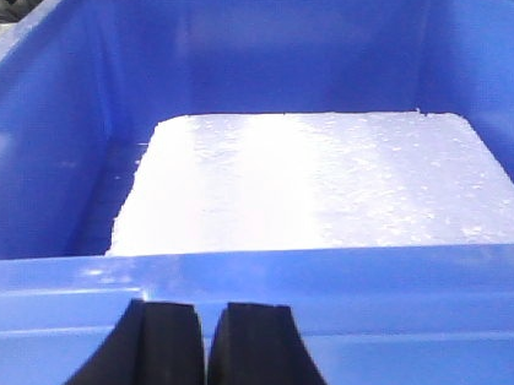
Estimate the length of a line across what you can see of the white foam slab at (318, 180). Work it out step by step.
Real size ≈ 23.6 cm
Edge pixels: (132, 186), (507, 174)
Apparent size = √((507 − 132)² + (186 − 174)²) = 375 px
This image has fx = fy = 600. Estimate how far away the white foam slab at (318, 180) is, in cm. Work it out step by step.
Distance = focal length × real size ÷ apparent size = 600 × 23.6 ÷ 375 = 37.8 cm
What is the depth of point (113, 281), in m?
0.16
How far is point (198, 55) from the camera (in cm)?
58.7
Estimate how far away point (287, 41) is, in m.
0.58
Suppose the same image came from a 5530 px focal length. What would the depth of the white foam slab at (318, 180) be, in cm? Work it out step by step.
Distance = focal length × real size ÷ apparent size = 5530 × 23.6 ÷ 375 = 348.0 cm
